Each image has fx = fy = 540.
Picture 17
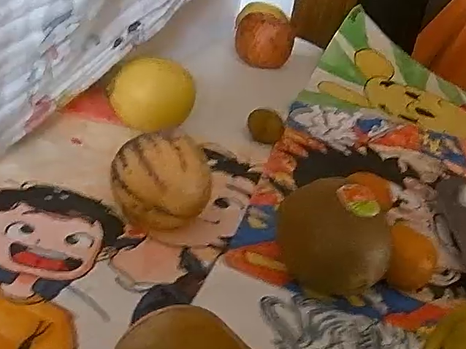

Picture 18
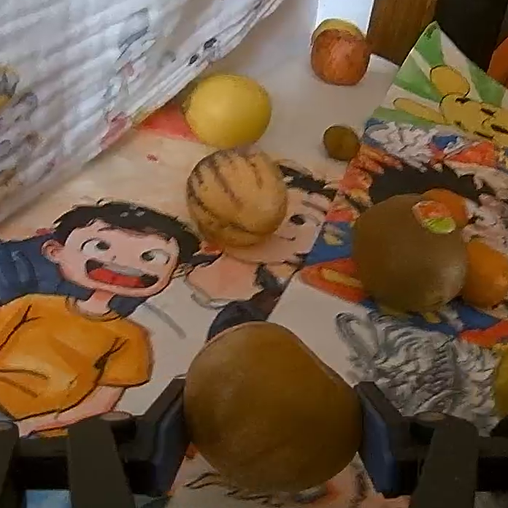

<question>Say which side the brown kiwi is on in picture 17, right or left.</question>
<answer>right</answer>
